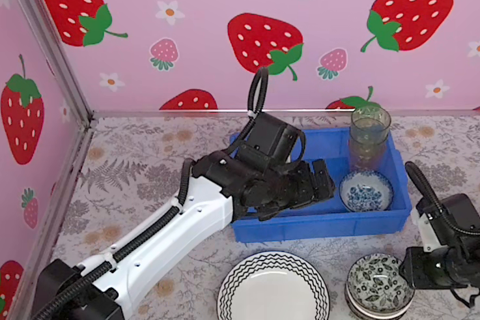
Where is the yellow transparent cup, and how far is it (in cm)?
(368, 146), 100.9 cm
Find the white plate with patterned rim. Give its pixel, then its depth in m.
(271, 305), 0.890 m
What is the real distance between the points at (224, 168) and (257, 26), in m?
0.59
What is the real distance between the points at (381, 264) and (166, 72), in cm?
69.4
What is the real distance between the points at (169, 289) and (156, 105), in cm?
52.3
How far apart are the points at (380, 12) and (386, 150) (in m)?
0.31
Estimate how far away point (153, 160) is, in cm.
115.2
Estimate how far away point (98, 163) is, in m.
1.15
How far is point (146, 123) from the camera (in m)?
1.22
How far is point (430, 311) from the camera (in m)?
0.91
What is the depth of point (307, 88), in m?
1.23
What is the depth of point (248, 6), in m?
1.05
